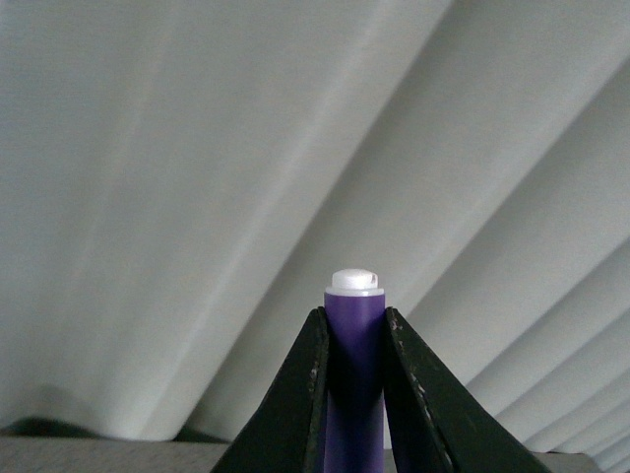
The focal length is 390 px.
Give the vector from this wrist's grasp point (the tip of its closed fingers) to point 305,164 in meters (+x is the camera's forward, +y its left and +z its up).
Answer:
(0.144, 0.015, 0.070)

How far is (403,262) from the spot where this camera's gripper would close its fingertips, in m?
0.235

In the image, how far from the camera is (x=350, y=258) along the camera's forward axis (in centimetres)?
34.2

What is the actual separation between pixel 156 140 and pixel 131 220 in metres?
0.071

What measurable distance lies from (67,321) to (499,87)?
1.299 feet

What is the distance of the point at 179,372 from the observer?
0.345m

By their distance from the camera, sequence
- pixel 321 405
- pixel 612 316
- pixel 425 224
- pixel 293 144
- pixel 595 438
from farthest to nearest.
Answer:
pixel 595 438 > pixel 612 316 > pixel 425 224 > pixel 293 144 > pixel 321 405

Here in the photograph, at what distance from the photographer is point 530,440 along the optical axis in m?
0.668

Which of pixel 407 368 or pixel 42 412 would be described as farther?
pixel 42 412

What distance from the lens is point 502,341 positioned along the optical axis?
1.448 ft

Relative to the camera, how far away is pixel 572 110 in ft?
0.880

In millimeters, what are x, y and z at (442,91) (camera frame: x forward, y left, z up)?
(272, -89, 105)

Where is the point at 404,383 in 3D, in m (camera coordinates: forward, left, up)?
(0.074, -0.017, -0.027)

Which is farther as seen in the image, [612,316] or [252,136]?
[612,316]

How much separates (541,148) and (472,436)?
282 mm

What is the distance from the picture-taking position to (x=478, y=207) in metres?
0.307

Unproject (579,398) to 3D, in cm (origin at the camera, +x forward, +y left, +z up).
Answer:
(61.3, -41.7, -24.6)

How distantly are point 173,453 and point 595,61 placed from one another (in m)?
0.482

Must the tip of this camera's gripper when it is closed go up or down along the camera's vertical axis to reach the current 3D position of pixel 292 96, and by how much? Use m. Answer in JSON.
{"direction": "up", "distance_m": 0.108}

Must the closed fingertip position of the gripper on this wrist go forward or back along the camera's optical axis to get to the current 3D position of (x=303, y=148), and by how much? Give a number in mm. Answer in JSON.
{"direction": "forward", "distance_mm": 134}

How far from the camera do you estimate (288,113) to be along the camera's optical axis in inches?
9.19

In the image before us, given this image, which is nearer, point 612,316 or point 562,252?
point 562,252

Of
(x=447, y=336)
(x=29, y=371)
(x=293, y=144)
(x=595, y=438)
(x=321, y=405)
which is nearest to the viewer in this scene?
(x=321, y=405)

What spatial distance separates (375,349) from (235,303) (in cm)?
23.7

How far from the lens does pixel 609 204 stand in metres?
0.350

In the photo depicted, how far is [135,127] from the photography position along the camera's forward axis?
0.258m
